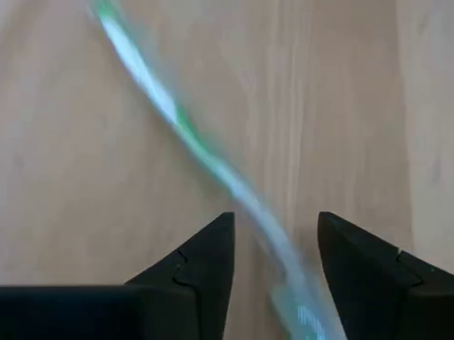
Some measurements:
Input: to point at the toothbrush at pixel (x=308, y=317) how must the gripper move in left right and up down
Output: right by 12 mm, down by 31 mm
Input: If I'm looking through this camera, how far away is the toothbrush at pixel (x=308, y=317)?
Output: 108 mm
